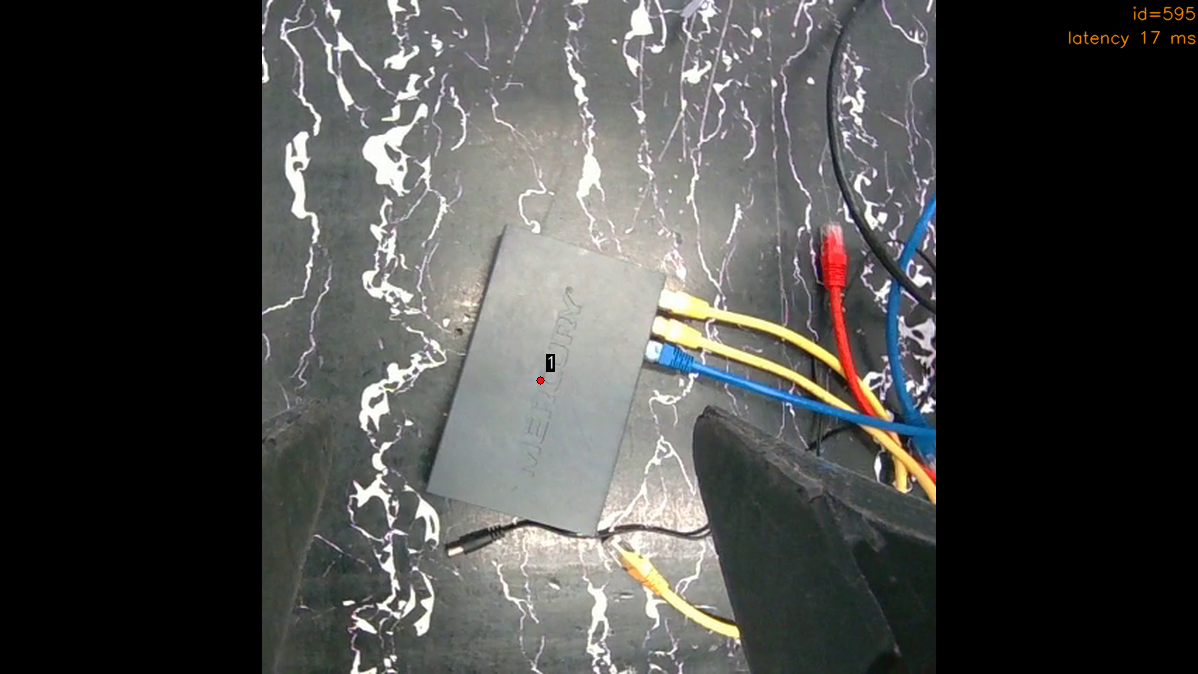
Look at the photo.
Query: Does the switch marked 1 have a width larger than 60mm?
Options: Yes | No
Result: Yes
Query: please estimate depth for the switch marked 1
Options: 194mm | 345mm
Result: 345mm
